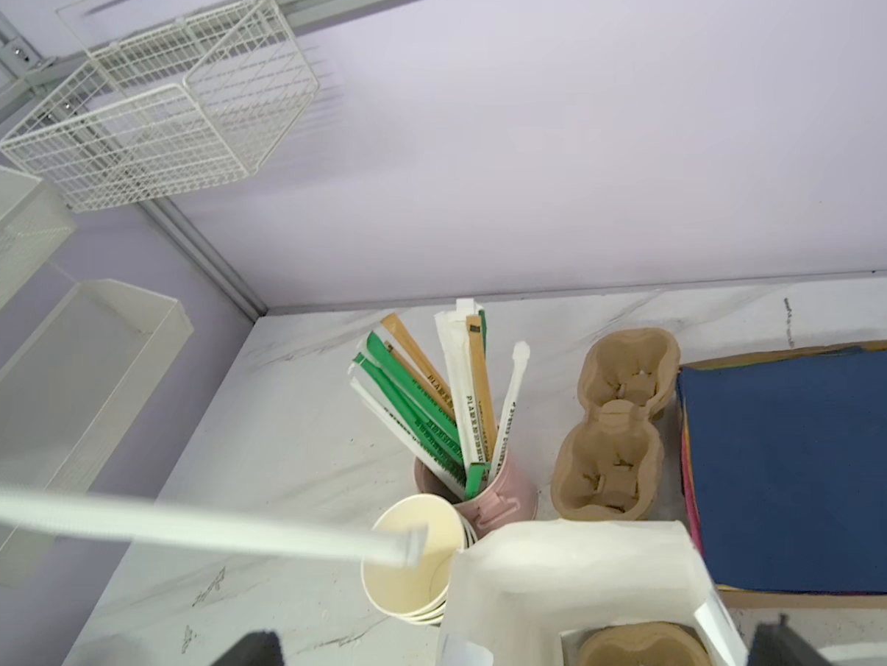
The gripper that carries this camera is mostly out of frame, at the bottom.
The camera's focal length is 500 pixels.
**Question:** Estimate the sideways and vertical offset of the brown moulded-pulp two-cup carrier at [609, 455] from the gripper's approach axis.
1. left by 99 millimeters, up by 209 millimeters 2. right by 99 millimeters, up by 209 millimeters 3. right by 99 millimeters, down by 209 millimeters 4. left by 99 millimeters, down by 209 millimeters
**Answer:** 3

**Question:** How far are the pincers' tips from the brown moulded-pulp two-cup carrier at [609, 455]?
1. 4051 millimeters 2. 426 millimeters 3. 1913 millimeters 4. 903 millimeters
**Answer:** 2

